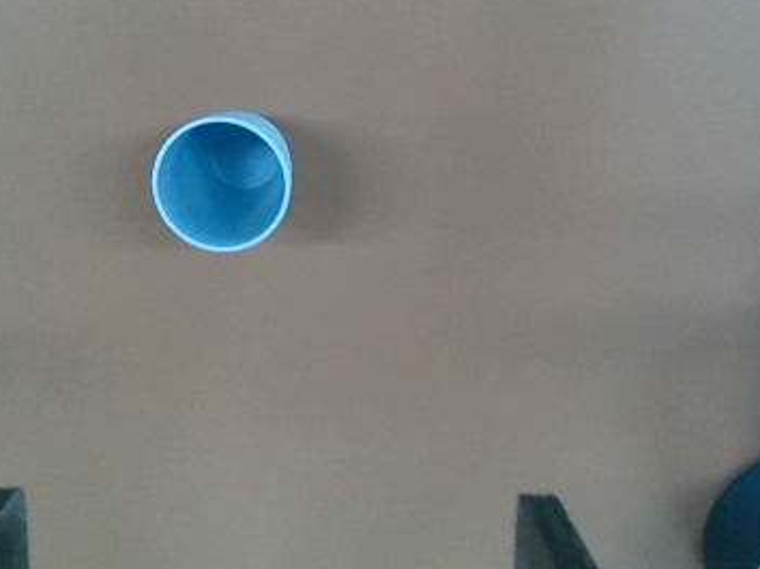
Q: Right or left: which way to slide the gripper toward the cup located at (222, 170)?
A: Aligning the TCP with the cup located at (222, 170) requires a shift to the left.
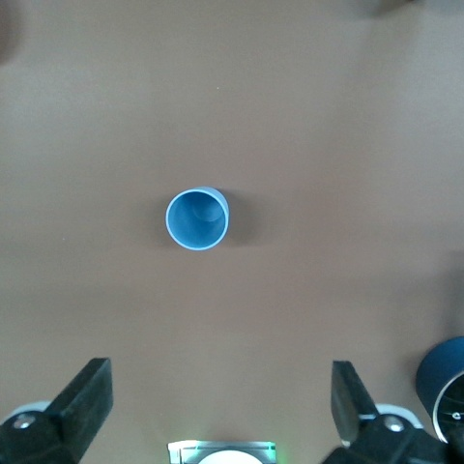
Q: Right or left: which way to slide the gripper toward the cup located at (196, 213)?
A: Aligning the TCP with the cup located at (196, 213) requires a shift to the left.
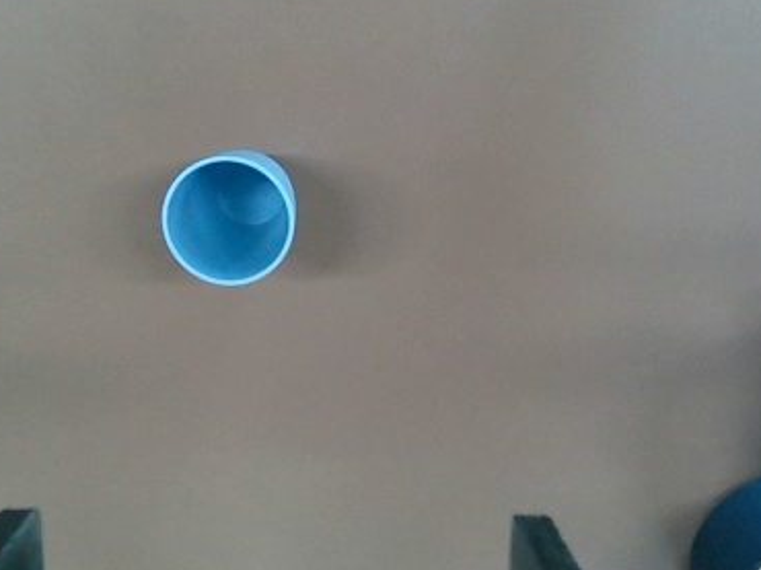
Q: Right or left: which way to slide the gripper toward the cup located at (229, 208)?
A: Aligning the TCP with the cup located at (229, 208) requires a shift to the left.
